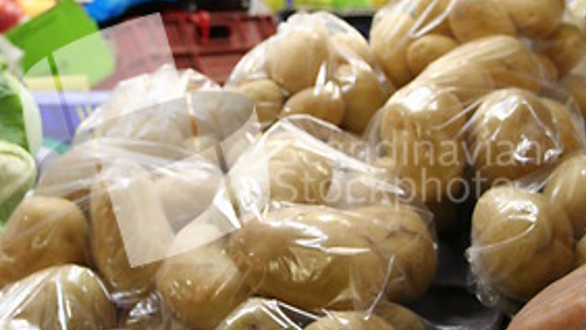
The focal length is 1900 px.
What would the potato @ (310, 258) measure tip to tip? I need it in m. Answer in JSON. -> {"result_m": 0.11}
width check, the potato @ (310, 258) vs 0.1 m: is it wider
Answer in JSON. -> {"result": false}
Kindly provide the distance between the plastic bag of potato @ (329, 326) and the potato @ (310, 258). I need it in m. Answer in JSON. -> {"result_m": 0.06}
